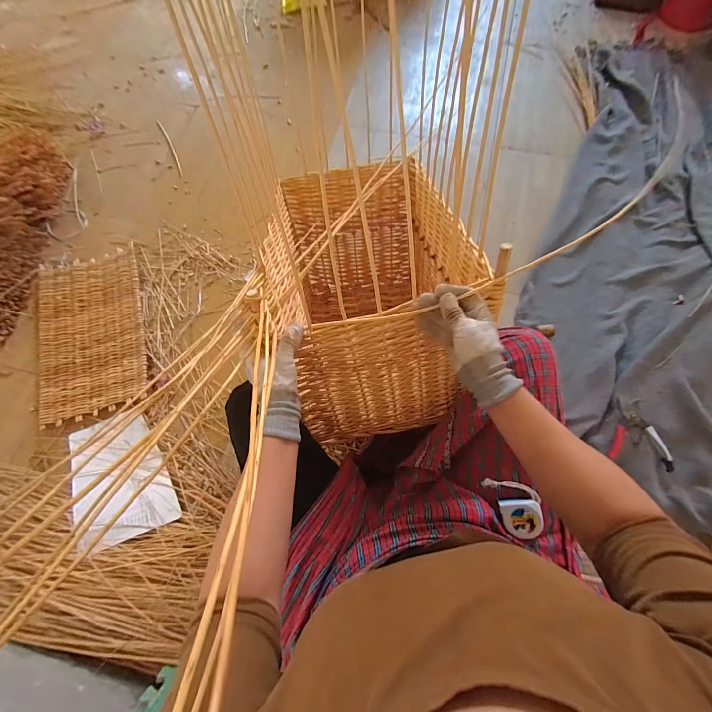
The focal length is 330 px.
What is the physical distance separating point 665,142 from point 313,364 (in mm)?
1472

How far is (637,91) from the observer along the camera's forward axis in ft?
3.870

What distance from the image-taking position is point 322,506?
1.645ft

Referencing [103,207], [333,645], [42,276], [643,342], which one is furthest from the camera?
[103,207]

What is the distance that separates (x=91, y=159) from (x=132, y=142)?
0.541 ft

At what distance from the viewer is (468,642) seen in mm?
201

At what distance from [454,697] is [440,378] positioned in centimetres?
45.3

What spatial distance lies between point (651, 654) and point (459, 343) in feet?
1.014

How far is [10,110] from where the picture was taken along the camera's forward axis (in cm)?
128.4

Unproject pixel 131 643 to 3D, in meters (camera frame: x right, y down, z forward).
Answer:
(-0.502, 0.644, 0.715)

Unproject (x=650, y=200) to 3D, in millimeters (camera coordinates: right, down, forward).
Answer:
(959, -501, 1094)

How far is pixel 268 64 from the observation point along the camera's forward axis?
1.406 meters

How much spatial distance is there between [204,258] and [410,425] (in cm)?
89.8

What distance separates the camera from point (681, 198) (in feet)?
3.451

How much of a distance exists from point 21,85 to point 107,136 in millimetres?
468

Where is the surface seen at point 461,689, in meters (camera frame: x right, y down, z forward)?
(0.057, 0.181, 0.173)

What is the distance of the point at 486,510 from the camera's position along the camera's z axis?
18.71 inches

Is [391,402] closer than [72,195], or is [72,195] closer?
[391,402]

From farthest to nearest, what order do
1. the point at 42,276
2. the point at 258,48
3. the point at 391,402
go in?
1. the point at 258,48
2. the point at 42,276
3. the point at 391,402

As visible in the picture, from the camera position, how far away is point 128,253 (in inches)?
43.55

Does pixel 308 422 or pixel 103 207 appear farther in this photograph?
pixel 103 207

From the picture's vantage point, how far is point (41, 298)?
41.64 inches

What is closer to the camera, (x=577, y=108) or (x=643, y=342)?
(x=643, y=342)
